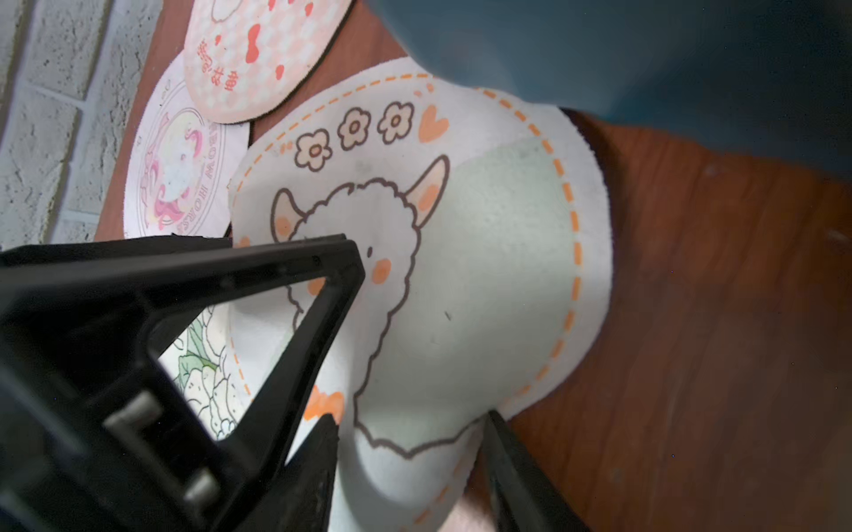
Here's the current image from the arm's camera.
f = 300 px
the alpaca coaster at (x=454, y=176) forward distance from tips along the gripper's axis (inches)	1.7
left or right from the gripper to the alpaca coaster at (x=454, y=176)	right
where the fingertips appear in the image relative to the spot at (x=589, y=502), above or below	above
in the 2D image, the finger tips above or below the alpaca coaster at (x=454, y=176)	below
